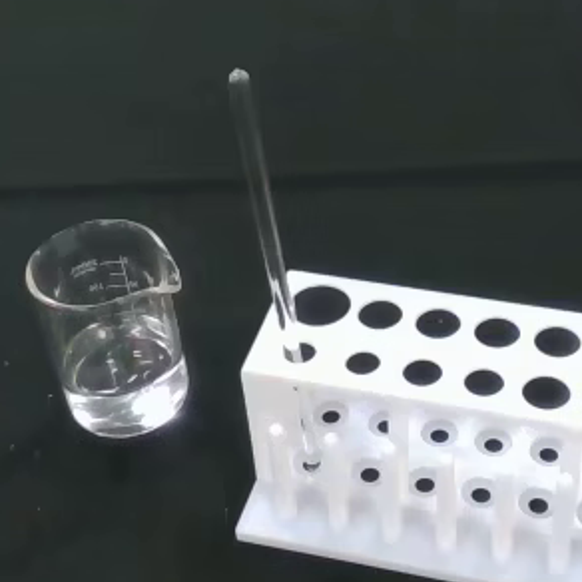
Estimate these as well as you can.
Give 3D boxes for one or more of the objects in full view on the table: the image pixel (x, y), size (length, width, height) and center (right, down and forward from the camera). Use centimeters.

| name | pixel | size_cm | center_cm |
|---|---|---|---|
| glass beaker | [102, 291] | [6.8, 6.7, 9.8] | [-9.0, 2.1, 64.6] |

